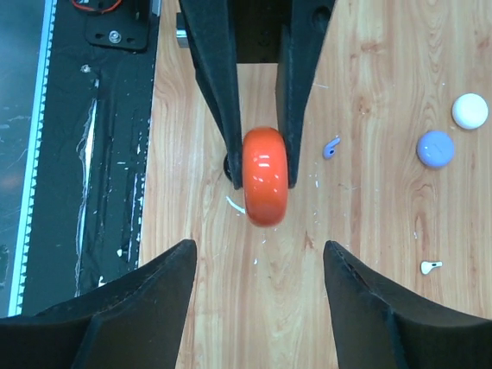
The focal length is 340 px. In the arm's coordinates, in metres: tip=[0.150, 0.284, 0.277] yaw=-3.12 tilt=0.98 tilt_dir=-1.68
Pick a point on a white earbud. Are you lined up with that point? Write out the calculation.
White earbud: pixel (426, 267)
Going straight down, the gripper lands at: (226, 243)
Offset right in the image ≈ 0.262 m
Offset up in the image ≈ -0.031 m
Image right, in the arm's axes = (cos(yaw), sin(yaw)) = (cos(-3.12), sin(-3.12)) = (-1.000, -0.022)
Image up, in the arm's axes = (-sin(yaw), cos(yaw)) = (0.022, -1.000)
Move = offset right × image right + offset up × image up = 0.262 × (-1.000, -0.022) + (-0.031) × (0.022, -1.000) = (-0.263, 0.025) m
Target = tip + move = (0.150, 0.284) + (-0.263, 0.025) = (-0.113, 0.309) m
Length of the move = √((-0.263)² + 0.025²) = 0.264 m
Lined up (within 0.02 m)? 0.264 ≥ 0.02, so no
